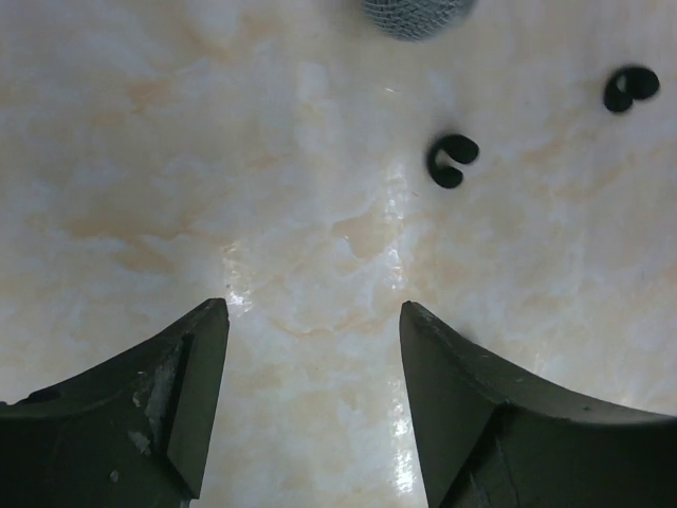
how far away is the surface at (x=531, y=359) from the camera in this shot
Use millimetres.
~309mm.
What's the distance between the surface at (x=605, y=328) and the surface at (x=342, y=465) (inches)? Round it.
~8in.
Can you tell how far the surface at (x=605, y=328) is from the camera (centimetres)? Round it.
~32cm.
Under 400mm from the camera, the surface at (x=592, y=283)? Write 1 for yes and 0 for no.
1
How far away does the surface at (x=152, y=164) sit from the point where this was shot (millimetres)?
~195mm.
